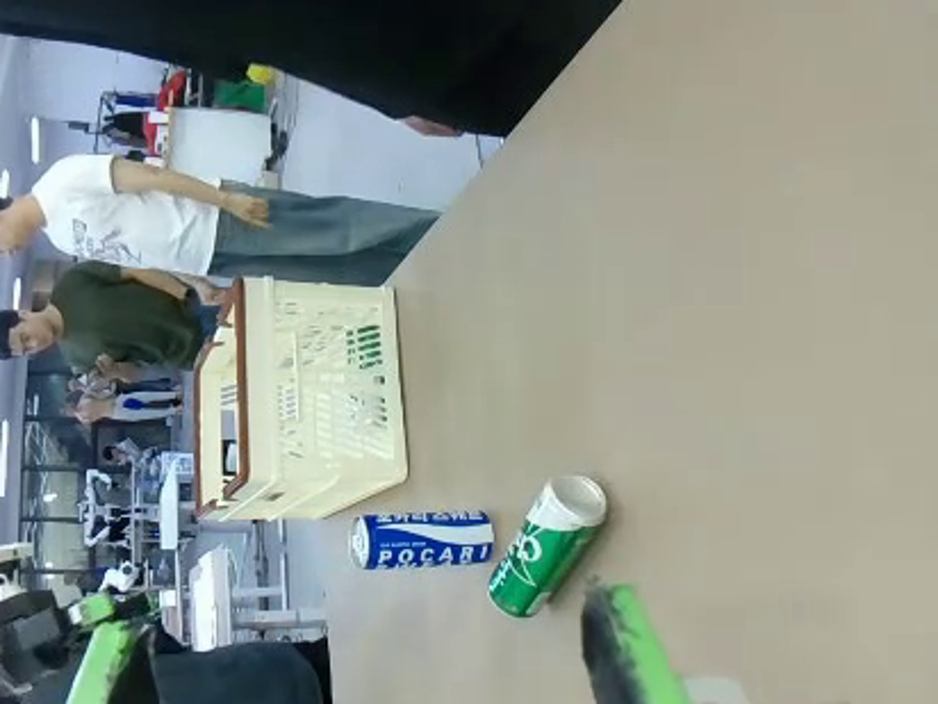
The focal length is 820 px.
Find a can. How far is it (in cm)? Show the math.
Location: (568, 513)
Endpoints: (522, 530), (576, 564)
Span in pixels = √((576 − 522)² + (564 − 530)²) = 64 px
Actual span ≈ 4.9 cm
Depth = focal length × actual span ÷ span in pixels = 820 × 4.9 ÷ 64 = 62.8 cm
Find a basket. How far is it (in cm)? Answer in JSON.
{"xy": [299, 383], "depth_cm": 95.8}
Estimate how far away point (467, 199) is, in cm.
85.2
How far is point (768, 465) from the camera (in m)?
0.455
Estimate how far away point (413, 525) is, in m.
0.763
